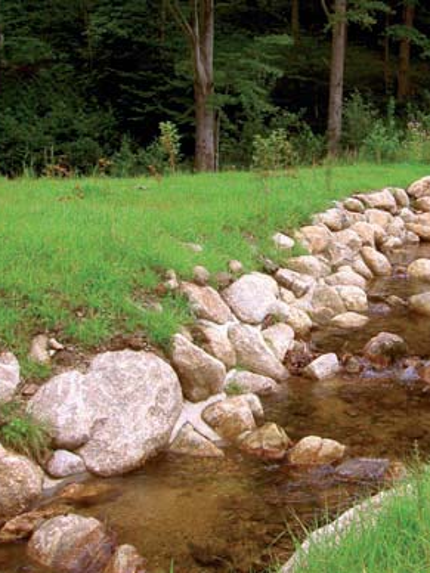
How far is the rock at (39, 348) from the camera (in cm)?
462.1
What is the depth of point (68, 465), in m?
4.191
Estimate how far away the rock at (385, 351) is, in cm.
608.2
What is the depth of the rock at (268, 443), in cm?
461.7
